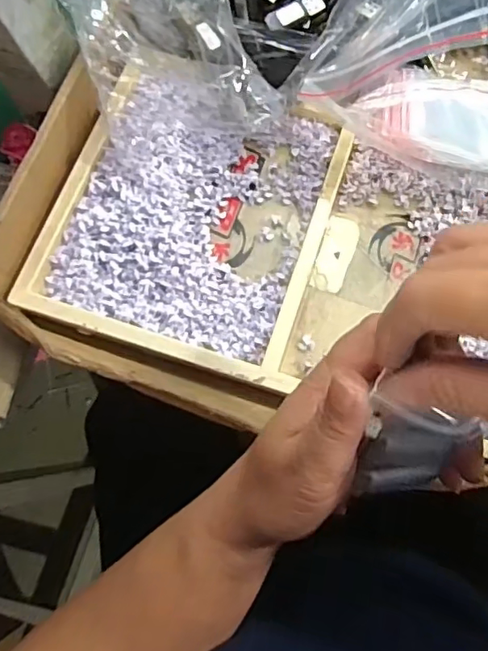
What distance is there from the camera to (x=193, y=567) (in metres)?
0.27

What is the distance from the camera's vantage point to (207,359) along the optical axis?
34.5 centimetres

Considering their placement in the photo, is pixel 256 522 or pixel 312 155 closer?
pixel 256 522

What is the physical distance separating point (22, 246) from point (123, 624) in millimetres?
218

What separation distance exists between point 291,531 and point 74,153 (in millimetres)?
274

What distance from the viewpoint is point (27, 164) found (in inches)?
13.40

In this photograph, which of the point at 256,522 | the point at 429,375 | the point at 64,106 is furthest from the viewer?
the point at 64,106

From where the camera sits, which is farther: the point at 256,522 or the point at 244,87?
the point at 244,87

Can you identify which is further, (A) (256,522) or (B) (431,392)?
(A) (256,522)

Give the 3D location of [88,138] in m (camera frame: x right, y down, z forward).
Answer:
(-0.101, -0.127, 0.374)

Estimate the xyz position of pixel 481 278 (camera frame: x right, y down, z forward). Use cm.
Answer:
(7.4, -1.5, 16.3)

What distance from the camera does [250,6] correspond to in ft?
1.14

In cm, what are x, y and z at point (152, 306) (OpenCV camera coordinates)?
(-5.4, -1.5, 36.1)

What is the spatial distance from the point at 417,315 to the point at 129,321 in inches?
8.70

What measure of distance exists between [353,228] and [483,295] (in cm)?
21.7

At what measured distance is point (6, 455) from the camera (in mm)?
1109

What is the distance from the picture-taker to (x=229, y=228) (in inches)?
14.79

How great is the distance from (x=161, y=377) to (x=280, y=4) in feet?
0.85

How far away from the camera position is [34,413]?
1.13 metres

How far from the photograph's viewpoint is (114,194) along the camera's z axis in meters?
0.36

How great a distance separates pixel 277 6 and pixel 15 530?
3.414 ft

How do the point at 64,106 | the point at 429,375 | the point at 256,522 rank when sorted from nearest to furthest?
the point at 429,375 < the point at 256,522 < the point at 64,106

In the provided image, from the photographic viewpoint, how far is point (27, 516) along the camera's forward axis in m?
1.07
